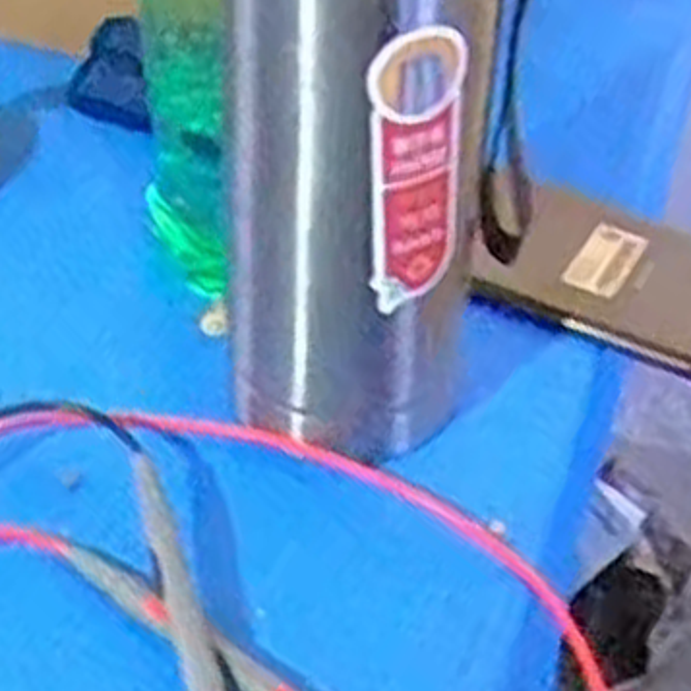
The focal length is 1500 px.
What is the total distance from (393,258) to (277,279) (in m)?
0.042

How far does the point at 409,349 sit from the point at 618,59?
51.3cm

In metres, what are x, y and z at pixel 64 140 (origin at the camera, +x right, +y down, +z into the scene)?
(-0.115, -0.084, 0.615)

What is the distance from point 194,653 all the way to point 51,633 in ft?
0.148

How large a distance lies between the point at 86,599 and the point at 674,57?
1.957ft

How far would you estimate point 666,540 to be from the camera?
36.24 inches

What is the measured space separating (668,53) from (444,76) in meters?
0.547

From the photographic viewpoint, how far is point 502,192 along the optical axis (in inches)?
18.40

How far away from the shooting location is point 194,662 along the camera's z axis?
422mm

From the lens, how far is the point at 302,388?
1.590ft

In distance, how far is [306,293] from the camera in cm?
46.3

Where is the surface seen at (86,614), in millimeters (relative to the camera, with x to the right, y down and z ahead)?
(-76, 79, 443)

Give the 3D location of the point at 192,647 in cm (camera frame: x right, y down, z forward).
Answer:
(-4.3, 8.5, 42.6)

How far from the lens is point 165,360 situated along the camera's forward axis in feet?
1.748

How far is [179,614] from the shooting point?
0.435 m

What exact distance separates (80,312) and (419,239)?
162mm

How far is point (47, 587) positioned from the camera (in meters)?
0.449

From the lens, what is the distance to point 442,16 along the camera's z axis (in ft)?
1.318
